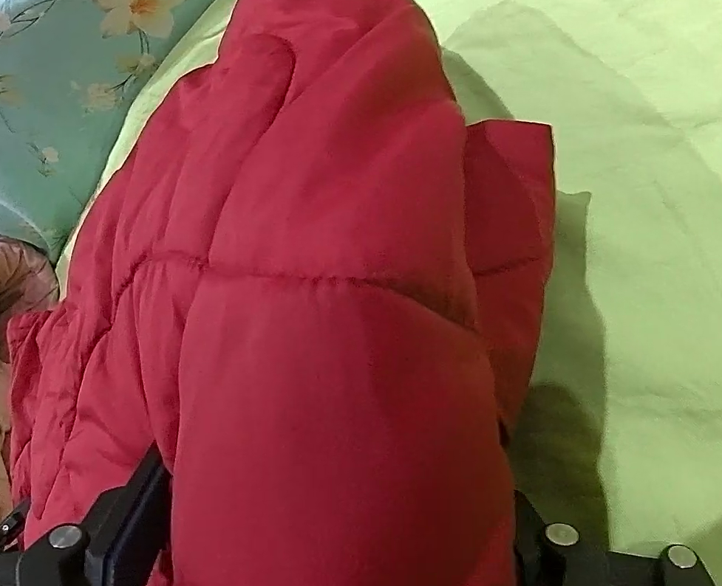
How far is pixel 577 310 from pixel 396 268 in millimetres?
65

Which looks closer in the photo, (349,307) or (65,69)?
(349,307)

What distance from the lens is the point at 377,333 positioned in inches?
2.76

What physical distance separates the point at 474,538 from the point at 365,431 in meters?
0.025

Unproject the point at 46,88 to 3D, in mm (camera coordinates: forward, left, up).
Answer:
(434, 384, 272)

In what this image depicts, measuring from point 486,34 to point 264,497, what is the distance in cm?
19.6

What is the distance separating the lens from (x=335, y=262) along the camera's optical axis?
0.075 m

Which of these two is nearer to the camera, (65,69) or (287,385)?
(287,385)

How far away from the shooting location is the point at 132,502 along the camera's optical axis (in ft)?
0.250

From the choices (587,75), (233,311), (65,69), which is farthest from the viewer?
(65,69)

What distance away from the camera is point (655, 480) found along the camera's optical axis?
80mm

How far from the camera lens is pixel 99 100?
47.7 centimetres

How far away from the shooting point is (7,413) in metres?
0.601

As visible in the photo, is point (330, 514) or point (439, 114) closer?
point (330, 514)

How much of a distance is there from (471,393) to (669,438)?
54 mm

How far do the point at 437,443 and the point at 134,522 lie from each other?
2.34 inches

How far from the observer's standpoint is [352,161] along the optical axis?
8.5cm

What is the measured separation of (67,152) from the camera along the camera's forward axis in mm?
538

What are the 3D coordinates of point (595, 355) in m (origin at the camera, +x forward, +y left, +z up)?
(0.104, -0.060, -0.015)

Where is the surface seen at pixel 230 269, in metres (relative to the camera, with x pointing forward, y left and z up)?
(0.086, 0.025, 0.005)

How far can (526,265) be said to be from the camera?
0.106 m

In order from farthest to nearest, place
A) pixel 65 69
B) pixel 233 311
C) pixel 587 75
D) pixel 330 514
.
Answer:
1. pixel 65 69
2. pixel 587 75
3. pixel 233 311
4. pixel 330 514

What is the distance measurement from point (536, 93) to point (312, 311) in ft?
0.419
